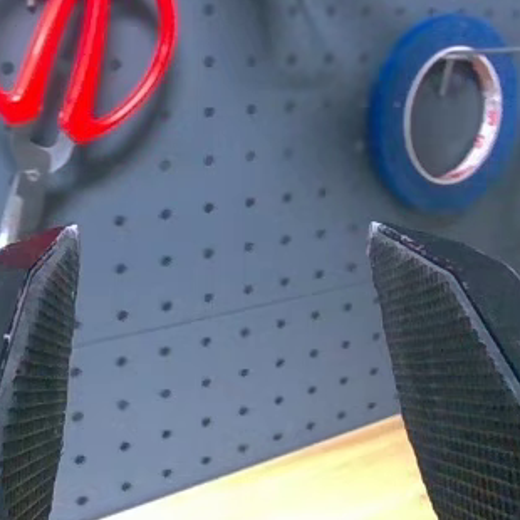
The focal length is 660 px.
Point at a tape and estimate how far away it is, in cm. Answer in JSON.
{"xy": [450, 36], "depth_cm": 37.0}
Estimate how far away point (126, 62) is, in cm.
29.9
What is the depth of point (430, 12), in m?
0.373
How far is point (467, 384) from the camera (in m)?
0.073
